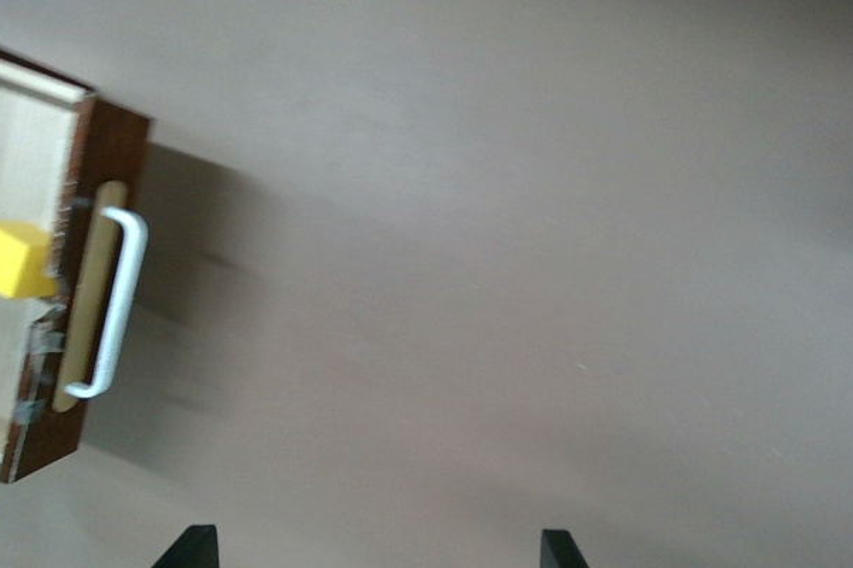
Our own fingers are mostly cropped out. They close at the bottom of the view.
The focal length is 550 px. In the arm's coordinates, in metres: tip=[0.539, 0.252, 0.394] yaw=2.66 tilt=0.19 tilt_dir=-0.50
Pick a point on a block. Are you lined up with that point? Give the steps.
Block: at (6, 256)
Going straight down, the gripper lands at: (479, 357)
Error right in the picture: about -0.372 m
Error up in the picture: about 0.102 m
Picture right, in the arm's axes = (cos(yaw), sin(yaw)) = (cos(2.66), sin(2.66)) = (-0.886, 0.463)
Picture up, in the arm's axes = (-sin(yaw), cos(yaw)) = (-0.463, -0.886)
Move = error right * picture right + error up * picture up = -0.372 * (-0.886, 0.463) + 0.102 * (-0.463, -0.886) = (0.282, -0.263) m
Goal = tip + move = (0.539, 0.252) + (0.282, -0.263) = (0.821, -0.011) m
Length of the move = sqrt(0.282^2 + (-0.263)^2) = 0.386 m
Lined up (within 0.02 m)? 0.386 >= 0.02, so no
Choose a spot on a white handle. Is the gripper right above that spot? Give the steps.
White handle: at (131, 223)
Going straight down, the gripper lands at: (479, 357)
Error right in the picture: about -0.274 m
Error up in the picture: about 0.127 m
Picture right, in the arm's axes = (cos(yaw), sin(yaw)) = (cos(2.66), sin(2.66)) = (-0.886, 0.463)
Picture up, in the arm's axes = (-sin(yaw), cos(yaw)) = (-0.463, -0.886)
Move = error right * picture right + error up * picture up = -0.274 * (-0.886, 0.463) + 0.127 * (-0.463, -0.886) = (0.184, -0.239) m
Goal = tip + move = (0.539, 0.252) + (0.184, -0.239) = (0.723, 0.013) m
Length of the move = sqrt(0.184^2 + (-0.239)^2) = 0.302 m
Lined up (within 0.02 m)? 0.302 >= 0.02, so no
